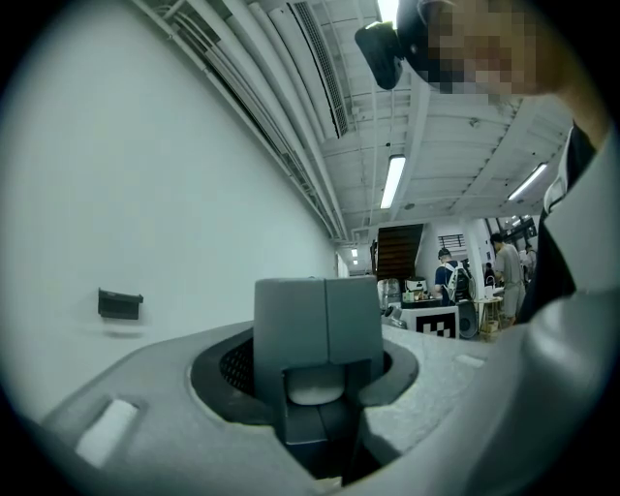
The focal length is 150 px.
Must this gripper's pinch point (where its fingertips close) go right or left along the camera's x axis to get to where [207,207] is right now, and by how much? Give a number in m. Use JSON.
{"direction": "left", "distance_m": 0.597}

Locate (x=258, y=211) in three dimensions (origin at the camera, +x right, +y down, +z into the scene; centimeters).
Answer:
(-42.2, -29.9, 124.2)

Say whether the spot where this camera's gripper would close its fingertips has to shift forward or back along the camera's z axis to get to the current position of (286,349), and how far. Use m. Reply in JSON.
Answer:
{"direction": "back", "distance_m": 0.051}

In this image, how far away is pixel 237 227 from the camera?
100.0 cm

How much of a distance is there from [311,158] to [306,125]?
0.598m

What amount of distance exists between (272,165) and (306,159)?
38.9 cm

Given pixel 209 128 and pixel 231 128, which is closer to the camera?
pixel 209 128

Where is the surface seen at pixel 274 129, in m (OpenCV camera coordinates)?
(-0.309, -1.149, 1.207)

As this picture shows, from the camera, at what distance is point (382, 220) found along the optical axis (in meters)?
3.439

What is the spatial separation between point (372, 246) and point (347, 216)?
150.2 cm

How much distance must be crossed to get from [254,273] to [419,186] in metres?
3.053

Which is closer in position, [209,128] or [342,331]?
[342,331]

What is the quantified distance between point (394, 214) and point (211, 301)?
138.12 inches

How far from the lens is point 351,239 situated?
4061 millimetres

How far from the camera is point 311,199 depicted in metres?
2.386

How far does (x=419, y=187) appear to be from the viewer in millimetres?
2230

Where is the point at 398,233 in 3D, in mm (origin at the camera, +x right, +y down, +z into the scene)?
(2568, -318, 3655)

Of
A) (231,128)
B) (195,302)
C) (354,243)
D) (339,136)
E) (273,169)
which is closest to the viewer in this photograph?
(195,302)

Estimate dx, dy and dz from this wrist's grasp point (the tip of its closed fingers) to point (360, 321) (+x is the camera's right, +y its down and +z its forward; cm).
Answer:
(1.8, -1.8, -4.9)

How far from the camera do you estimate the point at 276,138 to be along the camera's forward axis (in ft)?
4.304

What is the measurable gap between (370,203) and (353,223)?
2.755 feet

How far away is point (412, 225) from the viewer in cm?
331.7

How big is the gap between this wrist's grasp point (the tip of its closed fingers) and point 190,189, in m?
0.920

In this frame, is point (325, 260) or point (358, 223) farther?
point (358, 223)

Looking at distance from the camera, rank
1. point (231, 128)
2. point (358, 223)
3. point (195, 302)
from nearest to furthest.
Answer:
point (195, 302)
point (231, 128)
point (358, 223)

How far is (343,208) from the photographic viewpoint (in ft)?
10.189

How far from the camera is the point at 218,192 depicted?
84.6cm
